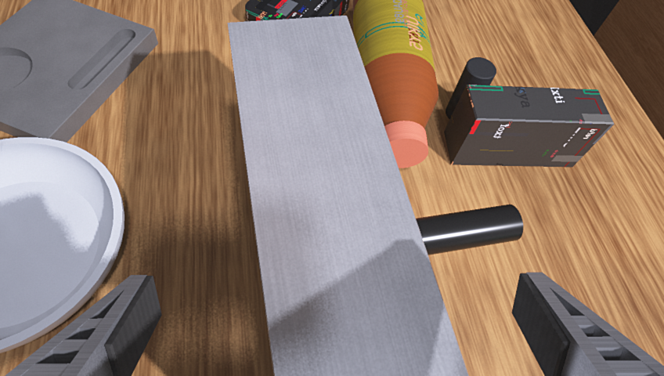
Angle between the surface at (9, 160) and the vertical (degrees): 33°
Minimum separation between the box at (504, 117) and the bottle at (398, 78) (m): 0.013 m
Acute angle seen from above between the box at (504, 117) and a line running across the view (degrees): 2°
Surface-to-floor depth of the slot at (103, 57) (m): 0.007 m
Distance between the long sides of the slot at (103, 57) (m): 0.013 m
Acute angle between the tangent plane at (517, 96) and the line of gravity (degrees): 90°
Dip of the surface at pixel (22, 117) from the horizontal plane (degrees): 0°
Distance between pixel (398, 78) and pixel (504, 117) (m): 0.066 m
